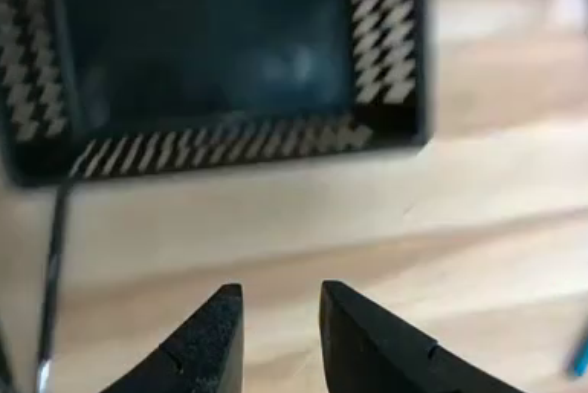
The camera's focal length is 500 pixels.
(1) am i left of the thin dark brush at 49,280
Solution: No
(2) Quick check: fingertips to the thin dark brush at 49,280, along the approach axis, how far, in cm?
Solution: 12.0 centimeters
